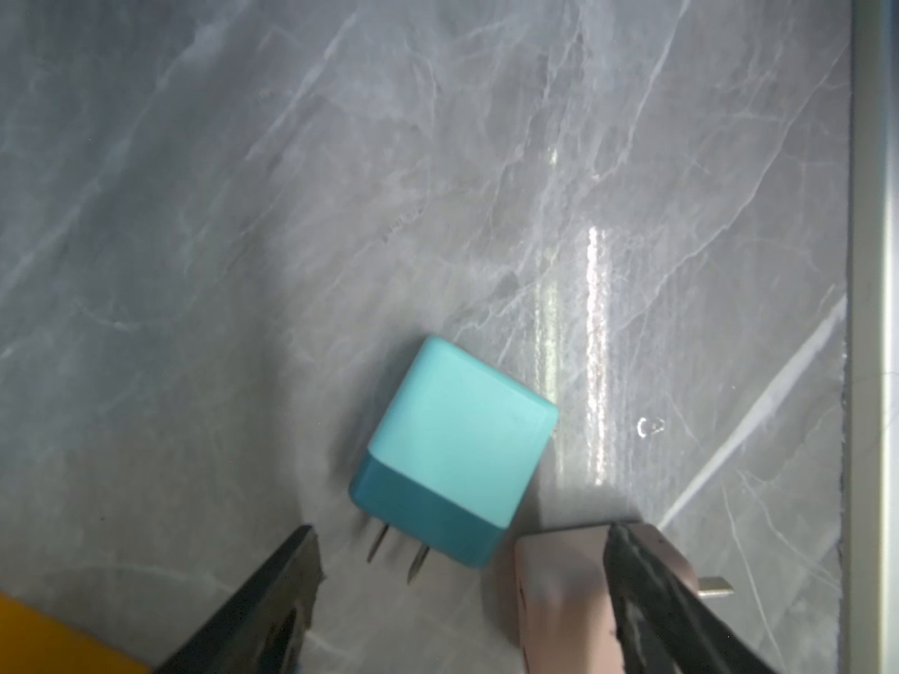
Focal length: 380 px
Does the end effector have to travel left to line up with the pink adapter at pixel <561, 590>? Answer: nope
How close are the fingertips to the teal adapter at pixel <455, 450>, distance-wise? Answer: 2.2 cm
What is the vertical displacement of the pink adapter at pixel <561, 590> from the gripper axis in the tool frame? Answer: down 1.4 cm
